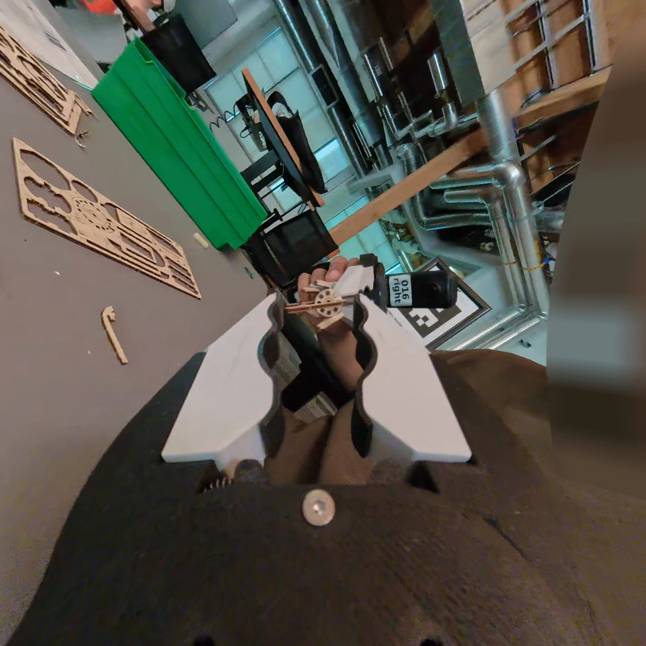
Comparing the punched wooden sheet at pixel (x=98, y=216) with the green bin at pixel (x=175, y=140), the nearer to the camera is the punched wooden sheet.
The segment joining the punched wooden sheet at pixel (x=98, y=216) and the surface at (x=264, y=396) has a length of 27.2 cm.
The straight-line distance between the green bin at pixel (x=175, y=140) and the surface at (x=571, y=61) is 343.2 cm.
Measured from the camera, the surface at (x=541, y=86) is 251.7 cm away.
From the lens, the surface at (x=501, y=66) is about 203.3 cm away.
